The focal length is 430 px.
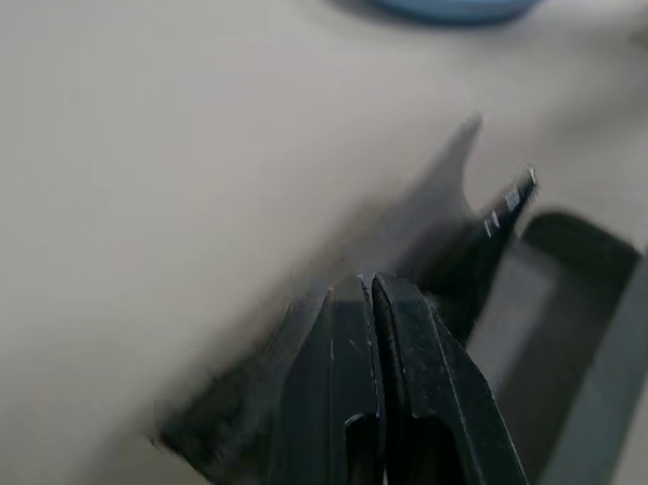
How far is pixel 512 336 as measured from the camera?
0.144 meters

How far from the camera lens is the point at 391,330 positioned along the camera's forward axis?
70 mm

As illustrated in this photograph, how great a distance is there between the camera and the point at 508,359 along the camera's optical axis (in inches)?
5.42

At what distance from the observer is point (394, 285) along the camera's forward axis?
0.083 metres

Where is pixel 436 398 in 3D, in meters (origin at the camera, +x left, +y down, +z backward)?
(-0.016, 0.022, -0.059)

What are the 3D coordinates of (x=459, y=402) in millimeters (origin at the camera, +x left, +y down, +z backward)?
(-19, 23, -59)

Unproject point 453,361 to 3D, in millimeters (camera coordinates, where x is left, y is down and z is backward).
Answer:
(-20, 19, -66)

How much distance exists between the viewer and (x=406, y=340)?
0.222 feet

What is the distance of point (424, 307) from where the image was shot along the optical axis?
7.6 cm

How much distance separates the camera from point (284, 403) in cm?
6.1

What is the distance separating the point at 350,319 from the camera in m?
0.073

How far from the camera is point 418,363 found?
0.064m
